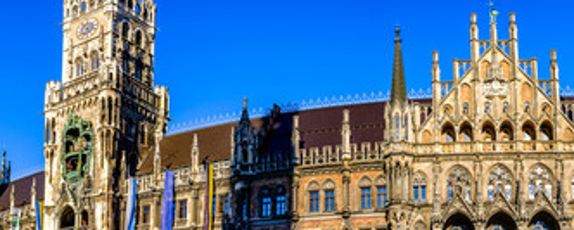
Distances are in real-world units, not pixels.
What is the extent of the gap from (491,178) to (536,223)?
455 cm

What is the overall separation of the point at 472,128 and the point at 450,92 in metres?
3.40

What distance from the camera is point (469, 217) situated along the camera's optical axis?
74341 millimetres

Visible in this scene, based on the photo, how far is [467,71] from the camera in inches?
3096

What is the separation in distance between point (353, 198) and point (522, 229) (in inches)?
522

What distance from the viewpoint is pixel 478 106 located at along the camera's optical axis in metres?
77.5

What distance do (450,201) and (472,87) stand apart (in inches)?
361

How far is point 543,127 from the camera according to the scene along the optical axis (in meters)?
77.1

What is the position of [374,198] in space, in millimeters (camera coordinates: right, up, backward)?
(6696, -6359, -78515)

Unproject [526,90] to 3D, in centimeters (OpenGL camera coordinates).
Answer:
(1812, 183, -7768)

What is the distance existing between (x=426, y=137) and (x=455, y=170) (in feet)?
11.3

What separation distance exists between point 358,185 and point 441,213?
7.50 m

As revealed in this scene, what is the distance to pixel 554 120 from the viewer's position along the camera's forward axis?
76423 mm

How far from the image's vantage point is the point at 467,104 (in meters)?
78.0

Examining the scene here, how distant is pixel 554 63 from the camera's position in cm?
7802

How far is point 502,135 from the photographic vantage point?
253 feet

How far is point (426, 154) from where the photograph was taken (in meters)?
76.8

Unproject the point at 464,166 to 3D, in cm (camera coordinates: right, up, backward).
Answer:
(1316, -385, -7619)
